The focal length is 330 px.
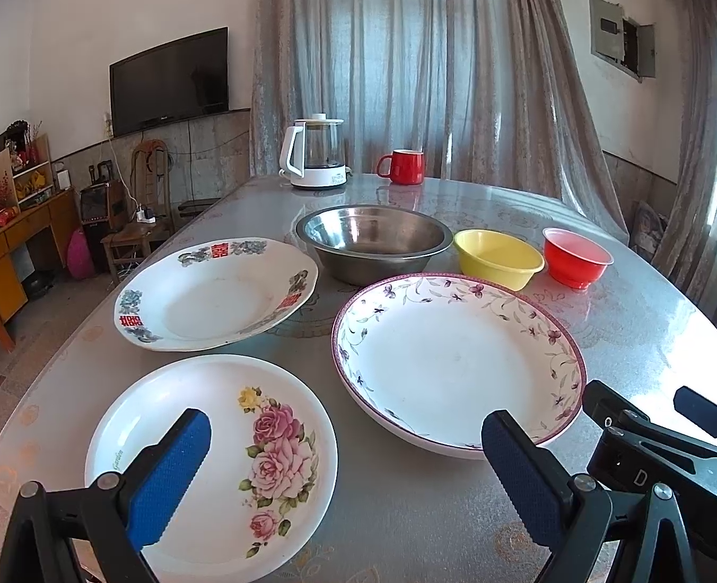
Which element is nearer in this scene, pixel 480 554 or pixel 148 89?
pixel 480 554

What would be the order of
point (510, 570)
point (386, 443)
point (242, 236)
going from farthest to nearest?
point (242, 236) → point (386, 443) → point (510, 570)

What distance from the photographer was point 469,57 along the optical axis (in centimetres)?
147.0

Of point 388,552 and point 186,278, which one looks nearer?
point 388,552

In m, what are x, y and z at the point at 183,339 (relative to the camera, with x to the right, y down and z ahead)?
(-0.143, 0.037, 0.237)

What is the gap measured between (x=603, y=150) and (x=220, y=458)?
2.440 meters

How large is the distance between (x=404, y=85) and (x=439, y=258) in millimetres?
1672

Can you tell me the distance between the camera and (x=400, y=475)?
167mm

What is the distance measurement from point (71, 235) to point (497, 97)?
322.1 centimetres

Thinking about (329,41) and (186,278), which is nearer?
(186,278)

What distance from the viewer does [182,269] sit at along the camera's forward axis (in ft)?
1.060

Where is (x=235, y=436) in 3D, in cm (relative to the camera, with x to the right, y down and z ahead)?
(-7.6, 8.9, 17.6)

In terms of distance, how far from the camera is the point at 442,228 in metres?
0.374

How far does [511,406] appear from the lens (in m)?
0.207

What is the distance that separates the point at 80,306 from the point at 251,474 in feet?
7.672

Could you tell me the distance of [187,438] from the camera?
0.083 meters

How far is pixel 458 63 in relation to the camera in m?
1.503

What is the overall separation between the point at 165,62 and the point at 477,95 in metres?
2.009

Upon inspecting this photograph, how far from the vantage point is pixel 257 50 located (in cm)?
147.8

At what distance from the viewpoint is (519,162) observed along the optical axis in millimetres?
1655

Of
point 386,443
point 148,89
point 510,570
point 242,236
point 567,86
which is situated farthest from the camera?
point 148,89

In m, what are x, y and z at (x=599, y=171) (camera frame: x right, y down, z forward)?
(1.535, -0.798, 1.553)

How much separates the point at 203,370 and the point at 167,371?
0.086 feet
